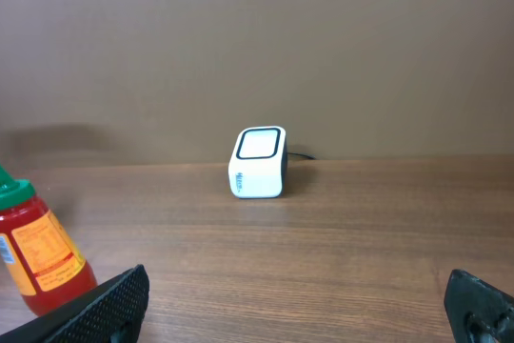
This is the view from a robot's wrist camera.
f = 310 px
Horizontally, the white barcode scanner is offset from the gripper to the left.
Horizontally, the bottle is offset from the gripper to the left.
The axial distance from the jaws to the white barcode scanner is 397 millimeters.
Only counting the approach direction, the bottle is forward of the fingertip plane by 160 millimeters.
